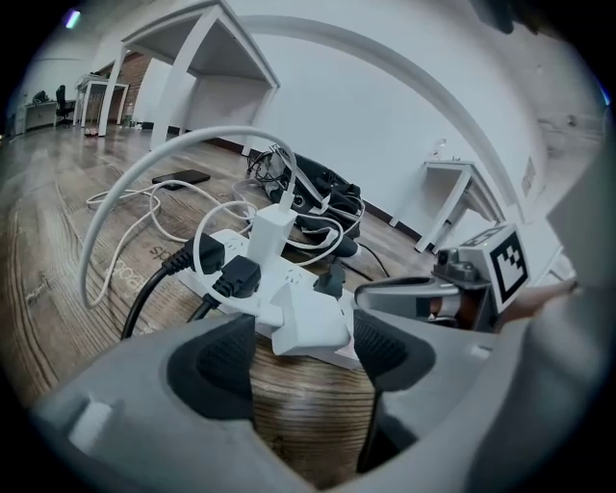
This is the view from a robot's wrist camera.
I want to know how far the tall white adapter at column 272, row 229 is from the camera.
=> 12.9 centimeters
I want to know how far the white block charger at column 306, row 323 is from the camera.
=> 8.8 centimeters
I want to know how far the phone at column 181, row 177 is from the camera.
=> 30.2 centimeters
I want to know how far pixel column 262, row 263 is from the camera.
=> 14.5 centimeters
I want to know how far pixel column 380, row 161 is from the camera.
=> 117.2 centimeters
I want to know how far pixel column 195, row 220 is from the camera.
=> 21.5 centimeters
